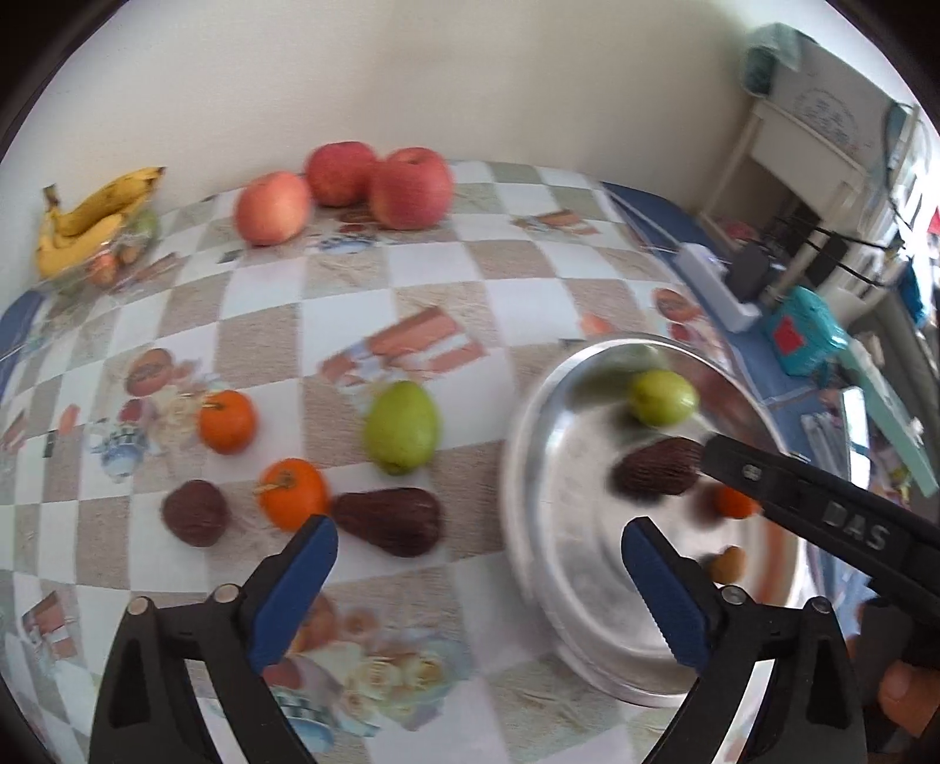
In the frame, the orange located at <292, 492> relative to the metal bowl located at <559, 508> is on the left.
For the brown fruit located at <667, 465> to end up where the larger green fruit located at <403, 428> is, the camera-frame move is 140 millimeters to the left, 23 millimeters up and 20 millimeters back.
